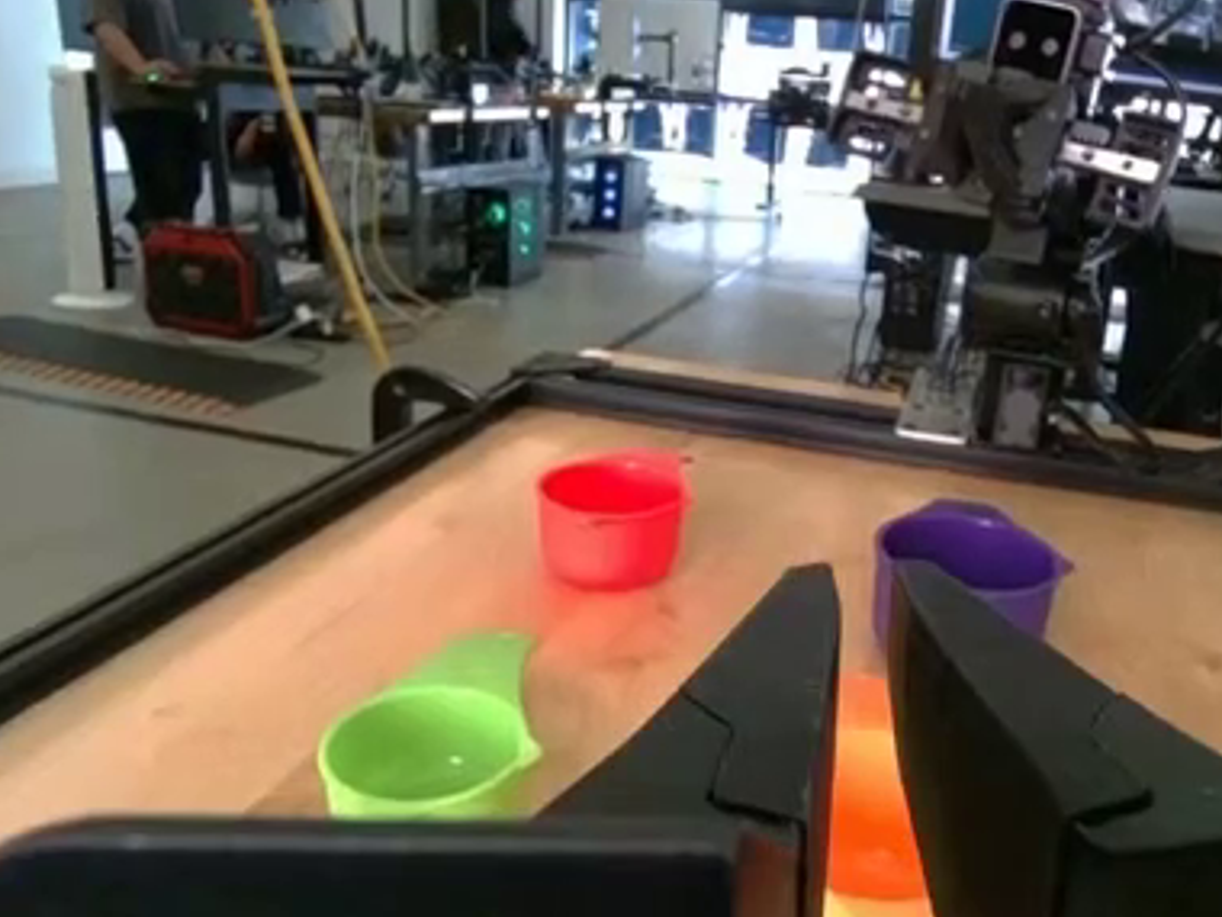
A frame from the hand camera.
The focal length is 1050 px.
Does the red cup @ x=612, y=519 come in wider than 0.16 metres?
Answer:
no
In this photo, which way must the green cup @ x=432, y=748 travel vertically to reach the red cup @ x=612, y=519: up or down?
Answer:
up
